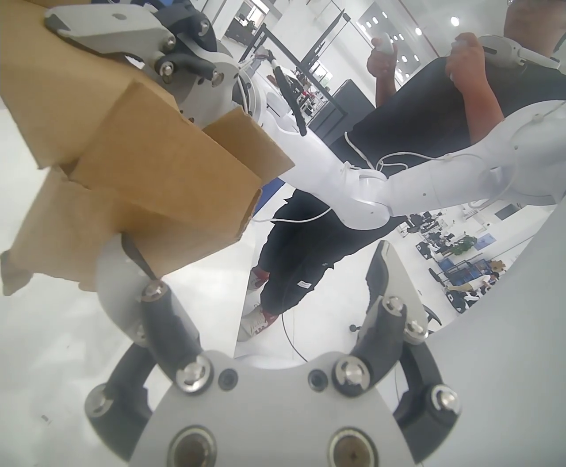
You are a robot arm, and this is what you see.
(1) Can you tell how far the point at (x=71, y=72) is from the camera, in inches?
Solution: The depth is 2.6 inches.
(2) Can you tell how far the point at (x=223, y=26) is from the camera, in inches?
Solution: The depth is 201.1 inches.
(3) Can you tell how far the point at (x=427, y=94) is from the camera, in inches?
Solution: The depth is 21.5 inches.
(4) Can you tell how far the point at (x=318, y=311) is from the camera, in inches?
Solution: The depth is 69.0 inches.
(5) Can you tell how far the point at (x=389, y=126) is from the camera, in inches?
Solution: The depth is 24.8 inches.
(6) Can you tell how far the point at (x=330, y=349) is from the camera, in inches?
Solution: The depth is 61.6 inches.
